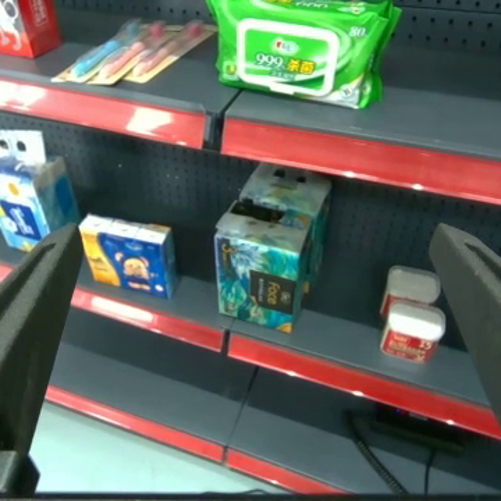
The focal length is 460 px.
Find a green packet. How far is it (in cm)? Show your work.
Position in the image: (301, 48)
Edge pixels: (219, 54), (382, 54)
Apparent size = 382 - 219 = 163 px
Actual size ≈ 18.3 cm
Depth = focal length · actual size / apparent size = 460 · 18.3 / 163 = 51.6 cm
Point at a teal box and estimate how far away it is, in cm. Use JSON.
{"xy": [28, 194], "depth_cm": 79.0}
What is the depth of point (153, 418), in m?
1.028
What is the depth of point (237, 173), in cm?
89.8
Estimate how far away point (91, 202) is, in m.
1.035
